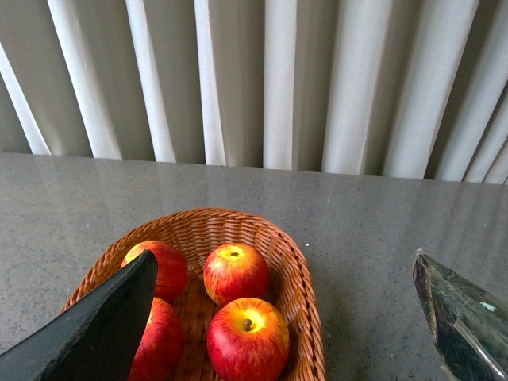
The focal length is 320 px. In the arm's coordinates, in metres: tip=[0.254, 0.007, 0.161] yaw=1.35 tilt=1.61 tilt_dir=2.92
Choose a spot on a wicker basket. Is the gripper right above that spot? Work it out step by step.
Wicker basket: at (298, 273)
Where the gripper would land: below the image
Error right in the image ≈ 0.042 m
Error up in the image ≈ 0.172 m
Image right, in the arm's axes = (cos(yaw), sin(yaw)) = (cos(1.35), sin(1.35)) = (0.219, 0.976)
Image up, in the arm's axes = (-sin(yaw), cos(yaw)) = (-0.976, 0.219)
Move = error right × image right + error up × image up = 0.042 × (0.219, 0.976) + 0.172 × (-0.976, 0.219) = (-0.159, 0.079) m
Goal = tip + move = (0.254, 0.007) + (-0.159, 0.079) = (0.095, 0.086) m
Distance to move = √((-0.159)² + 0.079²) = 0.178 m
Lined up (within 0.02 m)? 0.178 ≥ 0.02, so no
